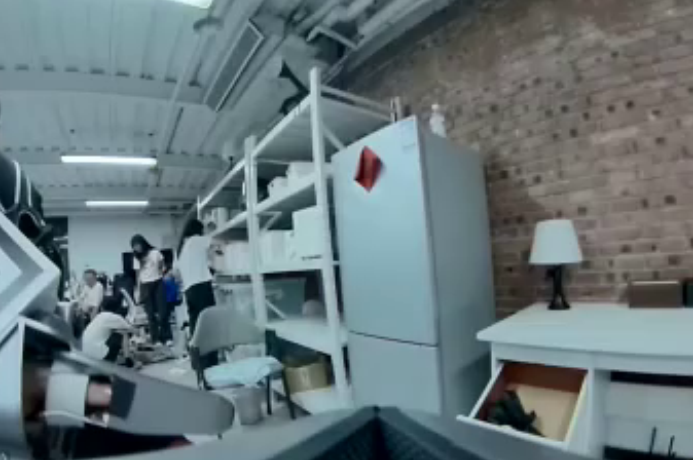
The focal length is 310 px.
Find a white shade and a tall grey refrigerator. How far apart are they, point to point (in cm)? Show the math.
White shade: at (556, 237), depth ≈ 113.6 cm
Tall grey refrigerator: at (414, 228), depth ≈ 112.5 cm
Offset across the image ≈ 57.0 cm
Depth offset = 113.6 − 112.5 = 1.1 cm
Total distance = √(offset across the image² + depth offset²) = √(57.0² + 1.1²) = 57.0 cm
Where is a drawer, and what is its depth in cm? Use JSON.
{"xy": [552, 393], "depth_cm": 91.1}
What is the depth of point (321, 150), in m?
1.45
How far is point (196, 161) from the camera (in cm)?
411.6
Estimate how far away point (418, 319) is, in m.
1.14
